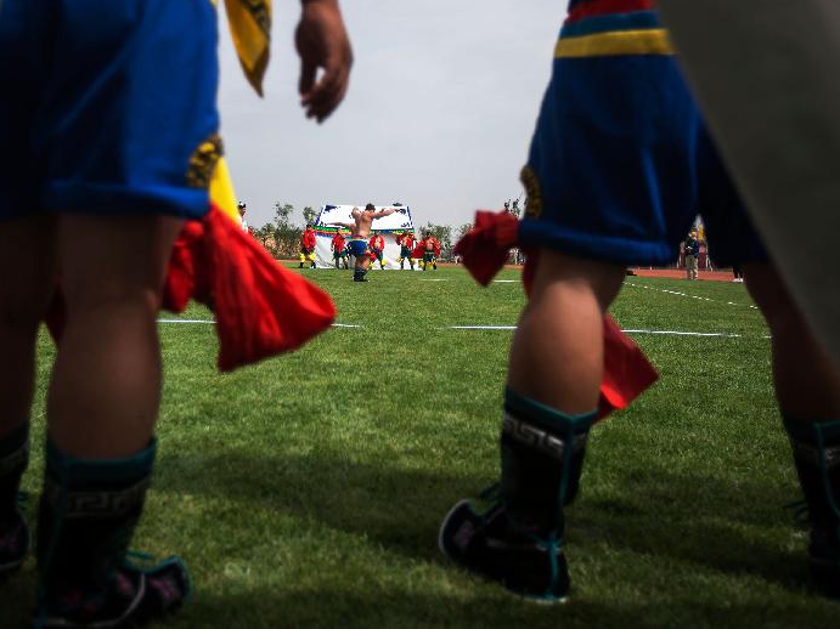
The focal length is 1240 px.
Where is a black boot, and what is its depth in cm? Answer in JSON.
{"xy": [523, 503], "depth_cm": 198.6}
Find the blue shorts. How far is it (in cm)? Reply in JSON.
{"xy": [625, 142], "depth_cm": 196.3}
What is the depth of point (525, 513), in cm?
198.5
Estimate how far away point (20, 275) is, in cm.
185.2
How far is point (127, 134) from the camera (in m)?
1.627
